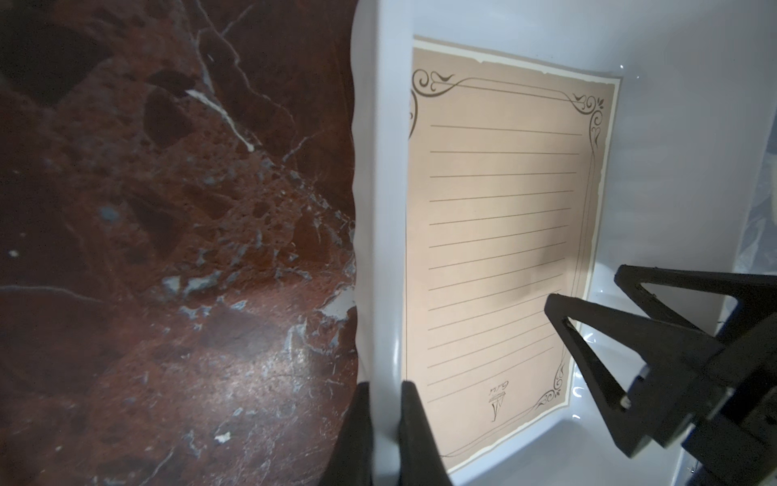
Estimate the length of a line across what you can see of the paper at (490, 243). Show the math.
Physical size ≈ 25.0 cm
Edges: (459, 464), (517, 59)
Size in pixels = √((517 - 459)² + (464 - 59)²) = 409 px
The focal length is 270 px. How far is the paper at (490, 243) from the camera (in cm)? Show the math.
Distance from the camera = focal length × physical size / size in pixels = 270 × 25.0 / 409 = 16.5 cm
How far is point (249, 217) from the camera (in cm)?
11.4
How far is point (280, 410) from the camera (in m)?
0.136
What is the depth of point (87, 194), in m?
0.092
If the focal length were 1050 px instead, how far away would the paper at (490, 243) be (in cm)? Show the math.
Distance from the camera = focal length × physical size / size in pixels = 1050 × 25.0 / 409 = 64.2 cm
